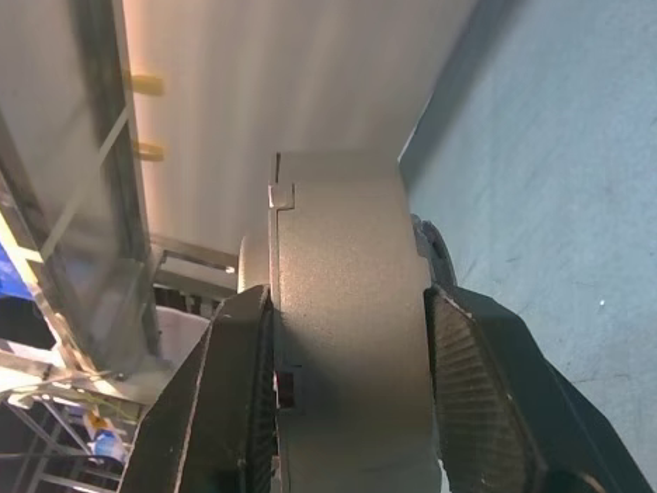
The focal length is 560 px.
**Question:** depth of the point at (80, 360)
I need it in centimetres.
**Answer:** 90.1 centimetres

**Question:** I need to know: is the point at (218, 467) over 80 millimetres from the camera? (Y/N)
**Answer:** N

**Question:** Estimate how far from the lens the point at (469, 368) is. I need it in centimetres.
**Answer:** 7.6 centimetres

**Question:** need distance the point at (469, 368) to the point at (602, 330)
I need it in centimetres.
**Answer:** 23.0 centimetres

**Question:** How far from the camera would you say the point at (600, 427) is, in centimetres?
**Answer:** 6.8 centimetres

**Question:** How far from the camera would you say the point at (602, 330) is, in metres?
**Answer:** 0.276 metres

